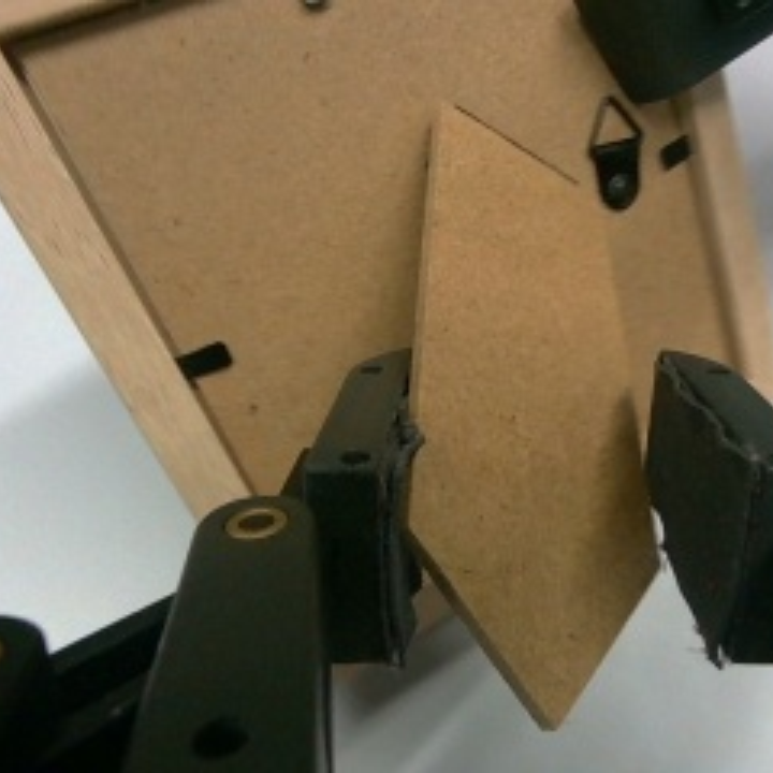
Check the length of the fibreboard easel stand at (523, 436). 8.5 cm
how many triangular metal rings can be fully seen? just one
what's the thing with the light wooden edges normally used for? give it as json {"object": "picture frame", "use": "displaying a photo or picture"}
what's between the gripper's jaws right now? a brown fibreboard flap with a pointed end is between the jaws.
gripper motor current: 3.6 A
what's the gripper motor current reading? the gripper motor current is 3.6 A.
